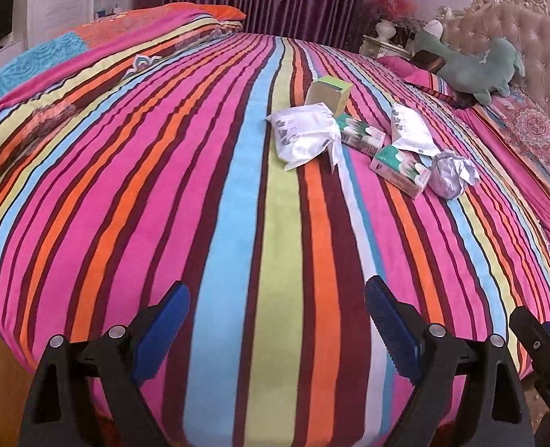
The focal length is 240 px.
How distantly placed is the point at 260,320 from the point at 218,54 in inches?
27.82

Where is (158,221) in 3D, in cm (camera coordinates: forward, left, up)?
(17.8, 9.4, 0.2)

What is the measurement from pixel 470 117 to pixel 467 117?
0.041 feet

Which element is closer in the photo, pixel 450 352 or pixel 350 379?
pixel 450 352

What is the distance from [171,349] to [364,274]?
5.84 inches

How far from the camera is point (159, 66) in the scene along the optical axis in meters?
0.447

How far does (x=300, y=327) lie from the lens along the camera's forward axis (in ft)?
0.473

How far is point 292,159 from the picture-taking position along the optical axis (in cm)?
23.4

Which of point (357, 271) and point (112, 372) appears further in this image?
point (357, 271)

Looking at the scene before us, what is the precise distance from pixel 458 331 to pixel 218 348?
7.68 inches

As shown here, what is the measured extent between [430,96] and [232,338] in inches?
43.15

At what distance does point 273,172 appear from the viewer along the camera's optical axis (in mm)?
235

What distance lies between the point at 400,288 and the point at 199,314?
0.152 m

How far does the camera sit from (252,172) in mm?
230

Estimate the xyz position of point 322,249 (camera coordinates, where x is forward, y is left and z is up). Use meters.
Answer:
(0.184, -0.037, -0.020)

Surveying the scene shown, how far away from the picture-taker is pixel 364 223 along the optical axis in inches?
8.22

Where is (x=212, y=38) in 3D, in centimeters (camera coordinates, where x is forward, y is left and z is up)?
(74.1, 25.9, 75.4)

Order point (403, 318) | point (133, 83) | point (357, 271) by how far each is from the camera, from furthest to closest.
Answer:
point (133, 83) > point (357, 271) > point (403, 318)

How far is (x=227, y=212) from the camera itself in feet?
0.634

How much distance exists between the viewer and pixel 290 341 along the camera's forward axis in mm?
139

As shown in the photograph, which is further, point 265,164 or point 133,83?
point 133,83

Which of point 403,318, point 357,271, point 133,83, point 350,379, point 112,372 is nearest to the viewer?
point 112,372

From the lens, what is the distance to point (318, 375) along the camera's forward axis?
0.128 meters
